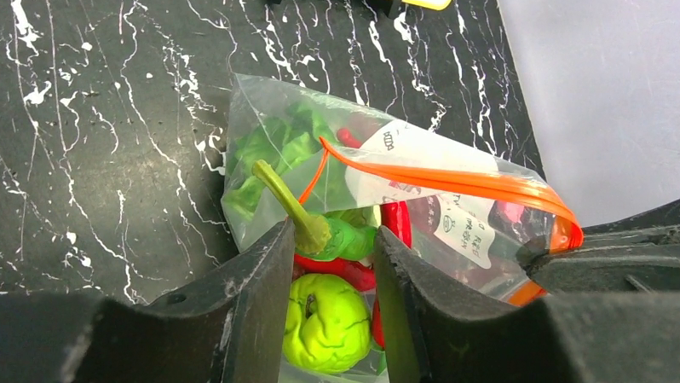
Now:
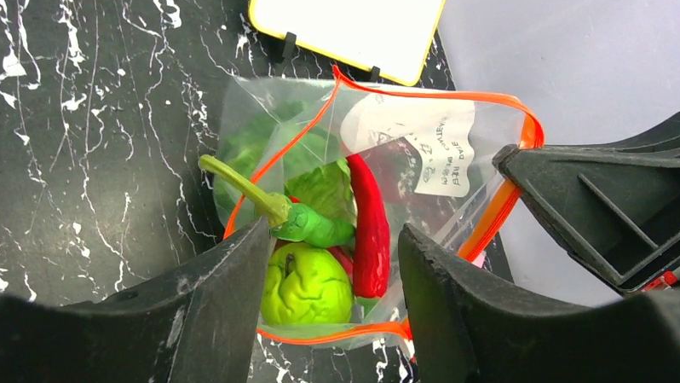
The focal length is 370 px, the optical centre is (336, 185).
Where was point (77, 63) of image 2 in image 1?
[30, 43]
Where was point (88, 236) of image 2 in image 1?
[85, 244]
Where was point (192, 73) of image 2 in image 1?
[172, 34]
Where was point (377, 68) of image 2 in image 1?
out of view
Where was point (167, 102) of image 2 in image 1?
[148, 76]
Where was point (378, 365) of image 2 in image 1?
hidden
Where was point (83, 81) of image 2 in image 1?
[43, 65]
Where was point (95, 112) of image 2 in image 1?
[66, 101]
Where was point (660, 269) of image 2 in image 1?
out of view
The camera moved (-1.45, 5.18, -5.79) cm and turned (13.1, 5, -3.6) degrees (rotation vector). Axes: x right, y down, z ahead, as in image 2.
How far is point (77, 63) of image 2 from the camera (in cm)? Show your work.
Same point in image 1: (30, 43)
Lens distortion: small
Corrected for the turn = (30, 43) rotated by (-13.1, -5, 3.6) degrees = (2, 107)
Disparity in x = 2 − 77 = -75 px
Pixels from centre = 2 − 336 = -334 px
Depth = (focal length × move right − pixels from centre × move ahead) / disparity = (370 × (-1.45) − (-334) × (-5.79)) / (-75) = (-536.5 − 1933.86) / (-75) = -2470.36 / (-75) = 32.9 cm
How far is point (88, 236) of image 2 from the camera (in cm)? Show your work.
Same point in image 1: (85, 244)
Lens distortion: small
Corrected for the turn = (85, 244) rotated by (-13.1, -5, 3.6) degrees = (10, 324)
Disparity in y = 324 − 236 = 88 px
Pixels from centre = 324 − 185 = 139 px
Depth = (focal length × move down − pixels from centre × move ahead) / disparity = (370 × 5.18 − 139 × (-5.79)) / 88 = (1916.6 − (-804.81)) / 88 = 2721.41 / 88 = 30.9 cm
